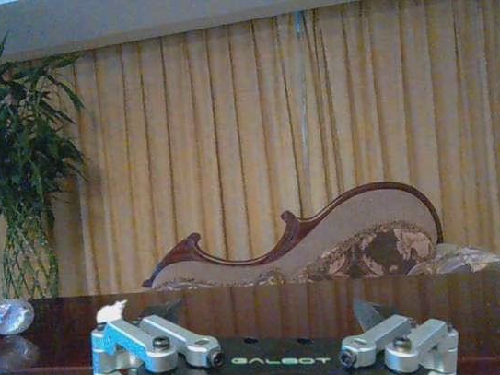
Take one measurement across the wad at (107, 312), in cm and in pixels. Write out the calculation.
True size ≈ 5.2 cm
Edge pixels: (95, 316), (124, 308)
Apparent size = sqrt((124 - 95)^2 + (316 - 308)^2) = 30 px
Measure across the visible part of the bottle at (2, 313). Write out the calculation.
True size ≈ 6.6 cm
Edge pixels: (2, 299), (2, 335)
Apparent size = 335 - 299 = 36 px
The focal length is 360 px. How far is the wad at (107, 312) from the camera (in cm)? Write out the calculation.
Distance = focal length * true size / apparent size = 360 * 5.2 / 30 = 62.4 cm
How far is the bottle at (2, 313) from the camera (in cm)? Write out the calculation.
Distance = focal length * true size / apparent size = 360 * 6.6 / 36 = 66.0 cm
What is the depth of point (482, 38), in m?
2.35
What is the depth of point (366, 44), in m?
2.46
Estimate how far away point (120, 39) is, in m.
2.56
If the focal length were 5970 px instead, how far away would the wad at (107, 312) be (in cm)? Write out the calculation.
Distance = focal length * true size / apparent size = 5970 * 5.2 / 30 = 1034.8 cm
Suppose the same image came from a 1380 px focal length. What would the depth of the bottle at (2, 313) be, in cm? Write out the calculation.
Distance = focal length * true size / apparent size = 1380 * 6.6 / 36 = 253.0 cm
